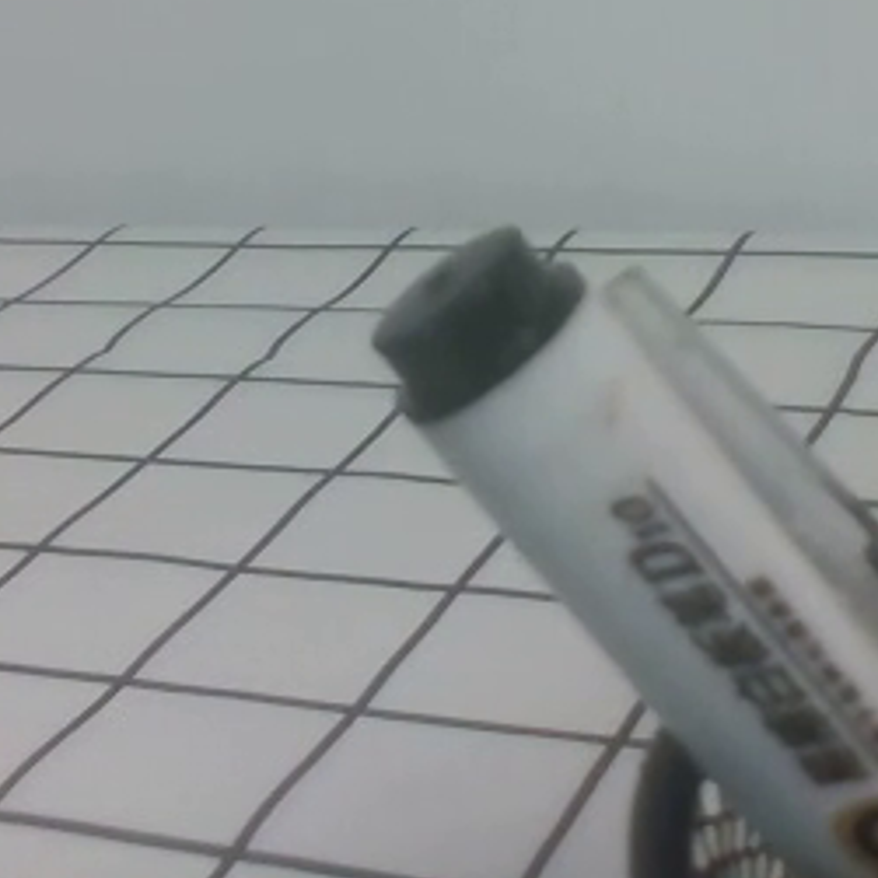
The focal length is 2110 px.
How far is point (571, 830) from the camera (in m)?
0.324
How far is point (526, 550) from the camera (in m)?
0.146
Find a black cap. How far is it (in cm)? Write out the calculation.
Position in the image: (480, 327)
Opposite edges: (401, 390), (535, 256)
Apparent span = sqrt((535 - 401)^2 + (390 - 256)^2) = 190 px
Actual span: about 1.3 cm
Distance = focal length * actual span / apparent span = 2110 * 1.3 / 190 = 14.4 cm
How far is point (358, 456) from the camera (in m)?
0.467
